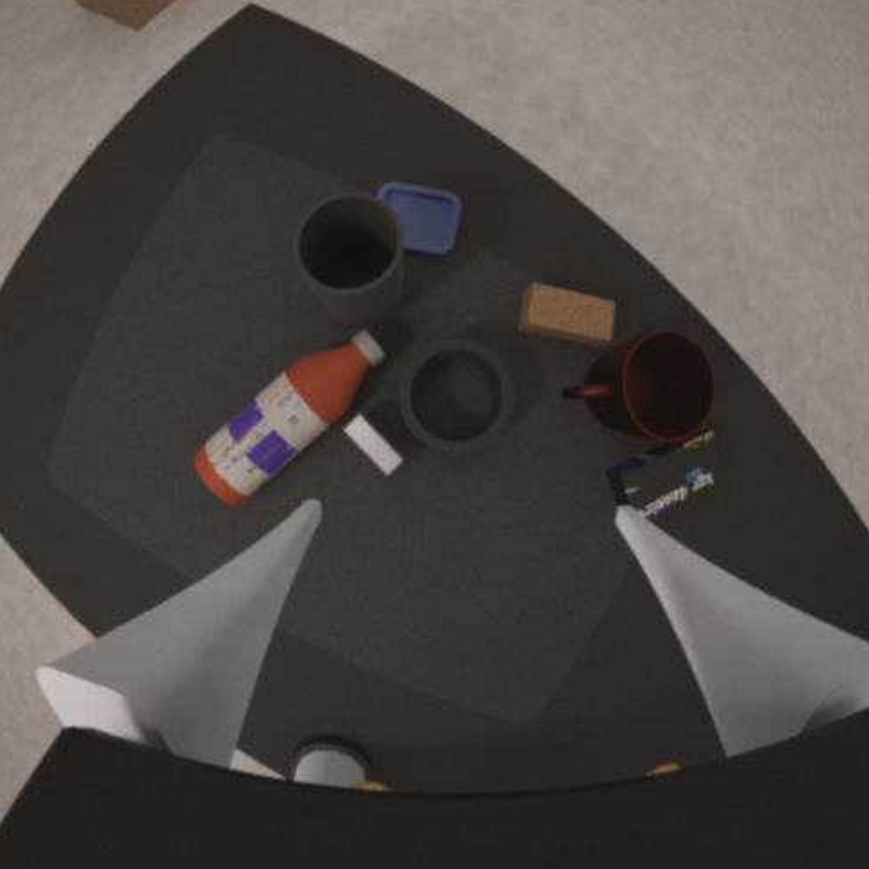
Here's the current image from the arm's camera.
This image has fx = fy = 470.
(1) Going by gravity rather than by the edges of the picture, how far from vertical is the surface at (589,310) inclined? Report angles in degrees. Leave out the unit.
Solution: 90
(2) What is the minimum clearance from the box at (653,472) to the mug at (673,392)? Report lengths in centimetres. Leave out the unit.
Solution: 2.2
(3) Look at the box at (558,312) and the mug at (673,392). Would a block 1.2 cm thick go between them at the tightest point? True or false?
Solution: false
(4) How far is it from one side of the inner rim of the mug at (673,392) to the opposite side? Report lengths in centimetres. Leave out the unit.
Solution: 8.7
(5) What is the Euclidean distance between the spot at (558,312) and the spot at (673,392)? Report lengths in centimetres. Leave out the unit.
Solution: 13.8
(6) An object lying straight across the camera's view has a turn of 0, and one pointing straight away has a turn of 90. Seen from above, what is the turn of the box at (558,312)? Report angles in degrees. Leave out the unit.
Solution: 9
